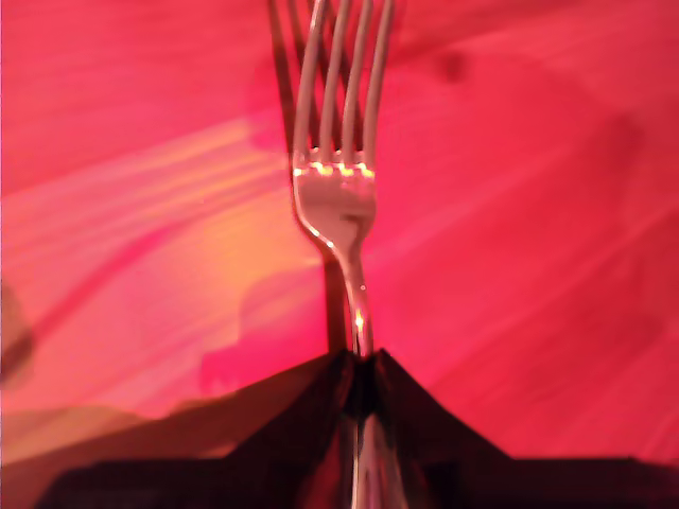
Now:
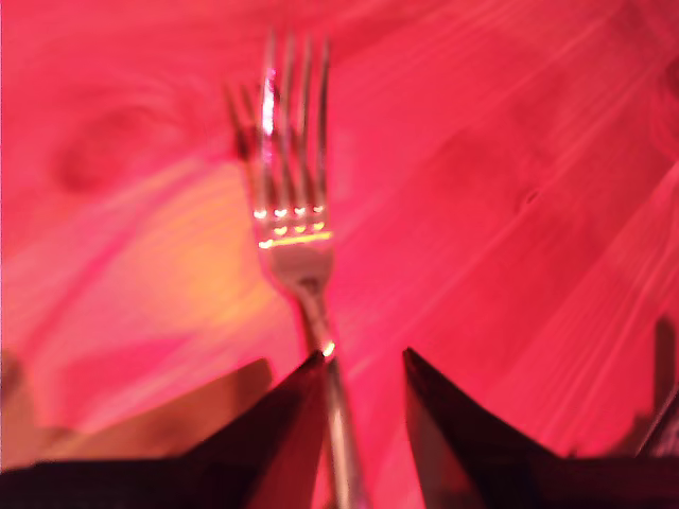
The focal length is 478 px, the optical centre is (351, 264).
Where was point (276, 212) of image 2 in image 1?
moved
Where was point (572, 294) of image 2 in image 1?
out of view
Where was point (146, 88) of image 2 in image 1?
out of view
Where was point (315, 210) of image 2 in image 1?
moved
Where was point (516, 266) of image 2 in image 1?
[657, 255]
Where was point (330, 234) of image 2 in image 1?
moved
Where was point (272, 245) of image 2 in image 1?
moved
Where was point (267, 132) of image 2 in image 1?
moved
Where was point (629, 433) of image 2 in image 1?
out of view
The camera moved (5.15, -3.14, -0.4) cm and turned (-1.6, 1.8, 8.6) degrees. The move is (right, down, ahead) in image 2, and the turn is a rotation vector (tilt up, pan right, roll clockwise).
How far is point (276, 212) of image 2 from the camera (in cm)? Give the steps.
Same point in image 1: it moved, so can't triangulate
Depth ≈ 17.0 cm
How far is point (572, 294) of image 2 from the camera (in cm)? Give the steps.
Same point in image 1: out of view, so can't triangulate
Depth ≈ 24.4 cm
